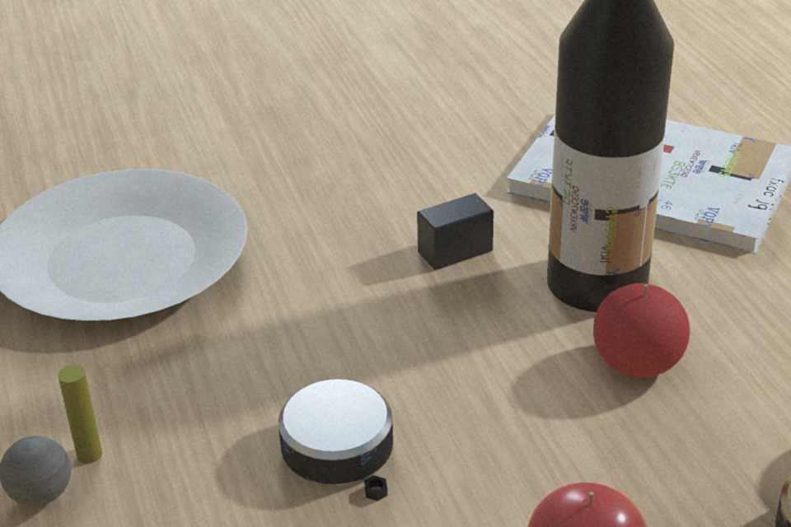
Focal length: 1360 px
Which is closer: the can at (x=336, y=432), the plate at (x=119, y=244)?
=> the can
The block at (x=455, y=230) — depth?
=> That's 1189 millimeters.
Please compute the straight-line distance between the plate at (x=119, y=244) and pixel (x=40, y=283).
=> They're about 85 millimeters apart.
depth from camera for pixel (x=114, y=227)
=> Estimated at 1264 millimeters.
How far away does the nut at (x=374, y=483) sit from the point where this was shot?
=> I'd say 995 millimeters.
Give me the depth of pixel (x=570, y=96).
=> About 1048 millimeters from the camera.
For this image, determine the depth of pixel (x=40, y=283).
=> About 1192 millimeters.
